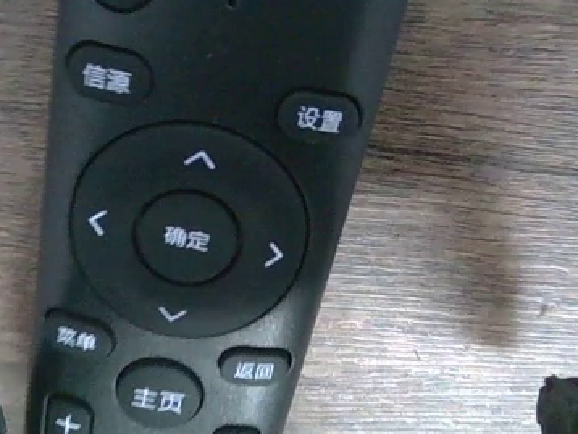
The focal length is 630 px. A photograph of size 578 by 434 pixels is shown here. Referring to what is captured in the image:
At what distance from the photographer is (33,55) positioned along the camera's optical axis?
0.270 feet

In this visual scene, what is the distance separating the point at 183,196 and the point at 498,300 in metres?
0.056

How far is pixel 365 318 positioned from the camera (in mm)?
103

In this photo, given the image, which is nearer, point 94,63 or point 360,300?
point 94,63

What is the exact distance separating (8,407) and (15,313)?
0.78 inches

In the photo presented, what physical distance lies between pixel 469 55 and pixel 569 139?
0.020m

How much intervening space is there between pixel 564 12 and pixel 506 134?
0.018 meters

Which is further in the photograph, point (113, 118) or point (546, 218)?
point (546, 218)

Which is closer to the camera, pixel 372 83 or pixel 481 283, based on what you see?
pixel 372 83

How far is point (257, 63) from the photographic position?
7.1cm

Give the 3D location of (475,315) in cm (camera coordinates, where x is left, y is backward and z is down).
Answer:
(-3.0, -10.4, 1.6)

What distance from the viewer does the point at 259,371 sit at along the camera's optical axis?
0.290ft

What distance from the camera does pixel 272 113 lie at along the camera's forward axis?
0.073 meters

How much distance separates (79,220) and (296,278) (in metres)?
0.028

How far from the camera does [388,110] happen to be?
88 mm

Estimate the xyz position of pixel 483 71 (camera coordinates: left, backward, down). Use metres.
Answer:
(-0.026, -0.086, -0.020)

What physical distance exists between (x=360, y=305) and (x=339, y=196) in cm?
2.8

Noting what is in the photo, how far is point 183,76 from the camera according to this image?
7.1 centimetres

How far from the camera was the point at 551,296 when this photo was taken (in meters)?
0.103

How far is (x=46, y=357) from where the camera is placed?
88mm

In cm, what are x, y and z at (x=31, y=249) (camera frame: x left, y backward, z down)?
(3.9, -9.5, 0.5)
